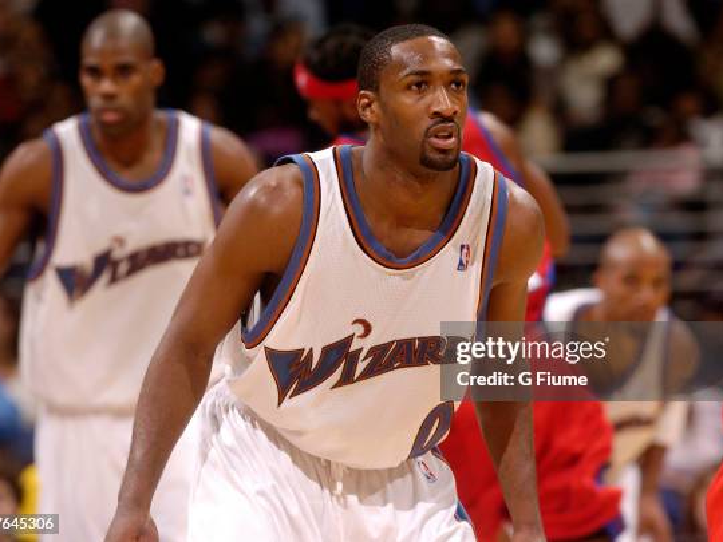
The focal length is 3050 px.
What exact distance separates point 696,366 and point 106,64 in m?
3.57

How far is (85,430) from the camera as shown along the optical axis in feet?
36.8

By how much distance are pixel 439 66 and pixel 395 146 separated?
0.92 feet

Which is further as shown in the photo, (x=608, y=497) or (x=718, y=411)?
(x=718, y=411)

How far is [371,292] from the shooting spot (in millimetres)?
7473

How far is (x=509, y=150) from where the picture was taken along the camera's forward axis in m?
11.1

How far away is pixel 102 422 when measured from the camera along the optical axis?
11.2 m

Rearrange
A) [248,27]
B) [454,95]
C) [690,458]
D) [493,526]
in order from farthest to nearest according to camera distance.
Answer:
[248,27] → [690,458] → [493,526] → [454,95]

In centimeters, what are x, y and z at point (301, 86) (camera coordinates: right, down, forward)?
(-21, -66, 1093)

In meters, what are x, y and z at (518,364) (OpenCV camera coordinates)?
(0.40, 0.24, 7.85)

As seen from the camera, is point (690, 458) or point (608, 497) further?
point (690, 458)

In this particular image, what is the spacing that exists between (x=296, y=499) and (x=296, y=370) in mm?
320

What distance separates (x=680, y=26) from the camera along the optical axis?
22.6 meters

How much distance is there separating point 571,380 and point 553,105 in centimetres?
1060

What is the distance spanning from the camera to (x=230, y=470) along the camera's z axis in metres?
7.59

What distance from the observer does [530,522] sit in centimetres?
750

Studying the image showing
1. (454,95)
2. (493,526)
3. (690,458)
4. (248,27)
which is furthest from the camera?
(248,27)

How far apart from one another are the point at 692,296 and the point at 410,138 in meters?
12.6

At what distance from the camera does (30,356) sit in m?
11.3

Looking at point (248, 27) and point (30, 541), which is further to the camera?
point (248, 27)

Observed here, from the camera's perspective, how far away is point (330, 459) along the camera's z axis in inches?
304

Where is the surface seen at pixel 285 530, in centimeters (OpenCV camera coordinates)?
(-18, 63, 737)

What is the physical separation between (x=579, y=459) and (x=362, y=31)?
209cm
